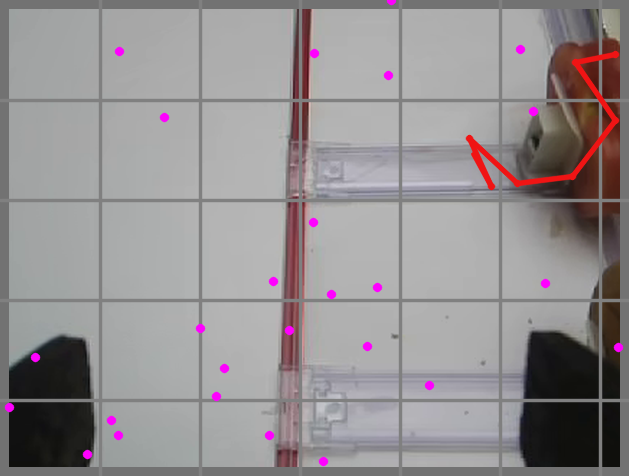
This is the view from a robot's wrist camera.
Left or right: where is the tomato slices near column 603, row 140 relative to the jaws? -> Right
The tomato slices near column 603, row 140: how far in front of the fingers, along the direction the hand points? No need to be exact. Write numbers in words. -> Twenty-two centimetres
